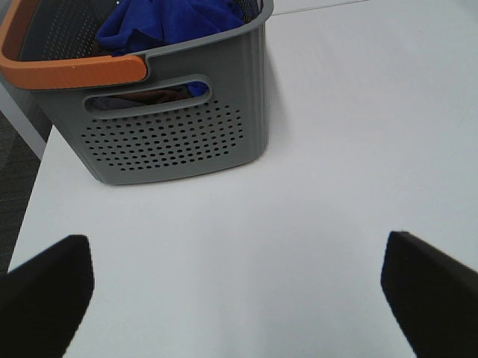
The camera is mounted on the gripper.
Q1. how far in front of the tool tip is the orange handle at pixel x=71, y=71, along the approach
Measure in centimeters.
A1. 21.9 centimeters

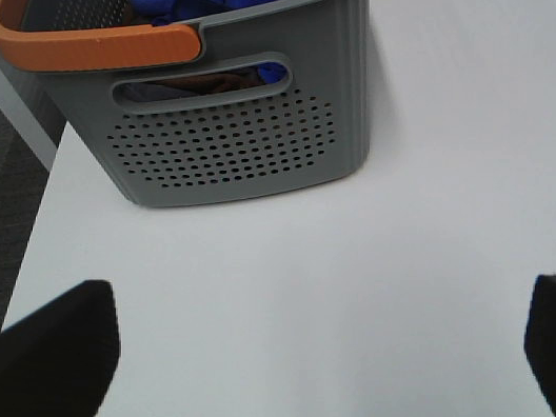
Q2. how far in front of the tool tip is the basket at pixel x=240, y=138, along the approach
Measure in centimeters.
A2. 28.0 centimeters

